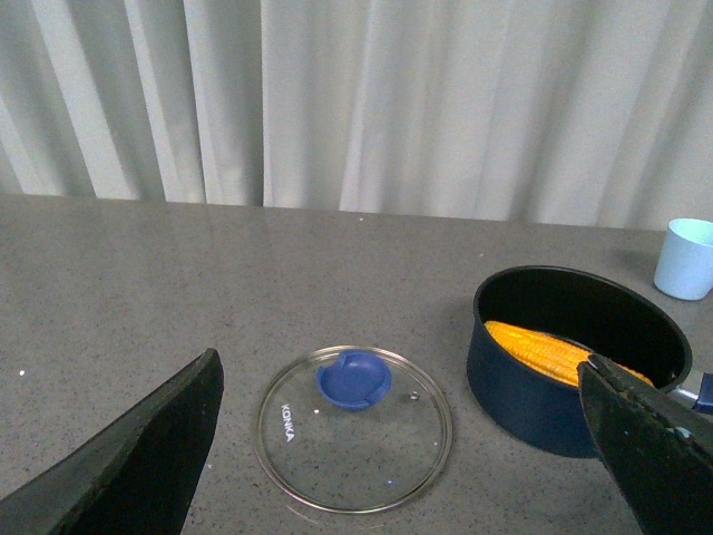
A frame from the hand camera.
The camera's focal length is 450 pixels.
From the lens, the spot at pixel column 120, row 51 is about 0.650 m away.
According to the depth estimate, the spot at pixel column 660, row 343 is 0.375 m from the camera.
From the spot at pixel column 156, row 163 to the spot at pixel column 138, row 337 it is 0.384 m.
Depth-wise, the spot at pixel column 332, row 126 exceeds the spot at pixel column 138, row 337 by 0.213 m.
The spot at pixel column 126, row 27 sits 0.624 m from the camera.
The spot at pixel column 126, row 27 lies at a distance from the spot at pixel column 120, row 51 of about 0.040 m.
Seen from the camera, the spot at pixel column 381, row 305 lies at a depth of 0.527 m.
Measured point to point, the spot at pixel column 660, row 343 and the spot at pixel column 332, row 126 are 0.515 m apart.
